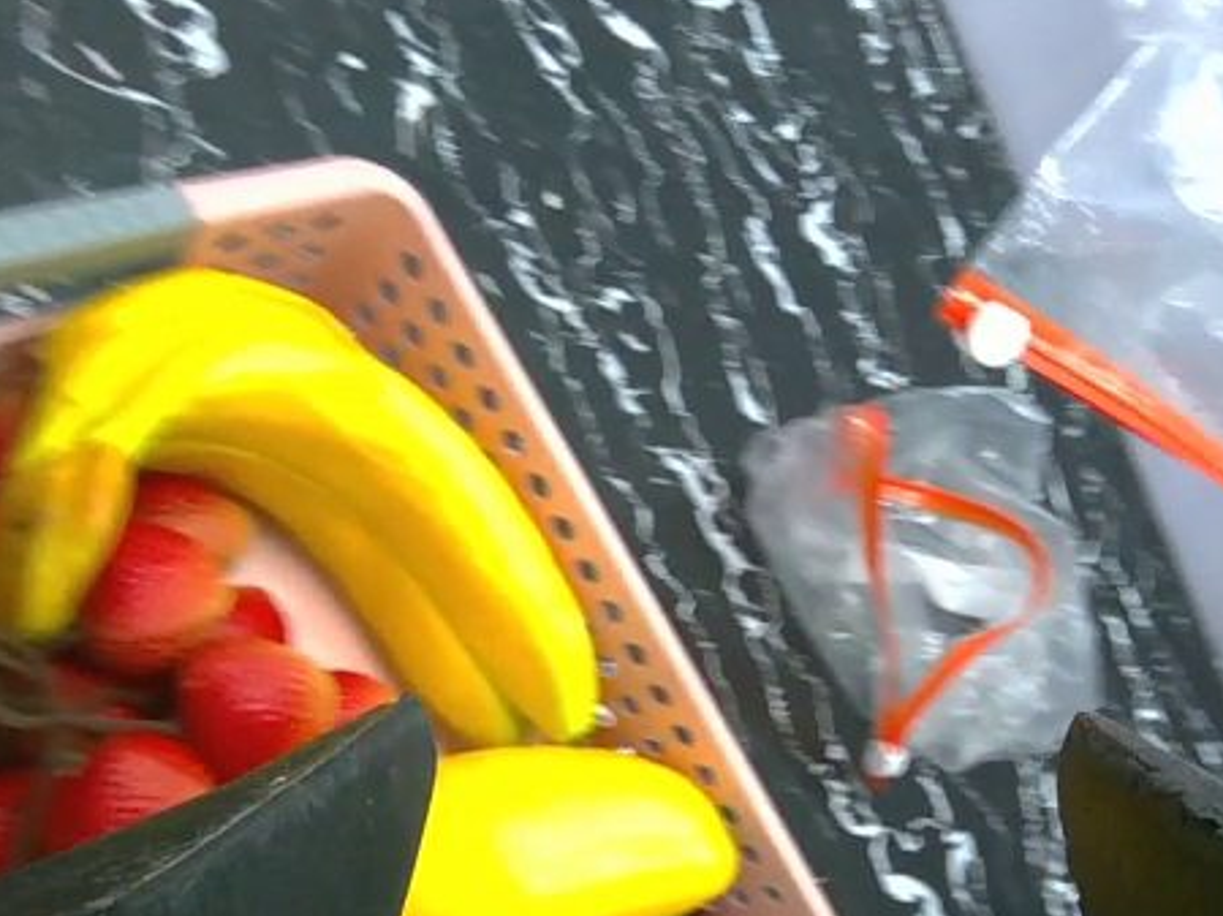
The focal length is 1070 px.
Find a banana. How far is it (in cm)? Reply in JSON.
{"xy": [365, 468], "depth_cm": 29.5}
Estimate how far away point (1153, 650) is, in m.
0.688
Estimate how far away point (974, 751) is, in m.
0.505
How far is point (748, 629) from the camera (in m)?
0.460
